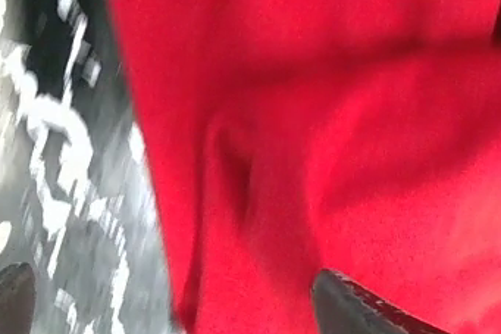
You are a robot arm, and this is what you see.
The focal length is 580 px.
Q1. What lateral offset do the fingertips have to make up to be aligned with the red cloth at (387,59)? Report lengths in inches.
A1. 2.5 in right.

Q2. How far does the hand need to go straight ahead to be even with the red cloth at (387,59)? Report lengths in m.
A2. Approximately 0.066 m.

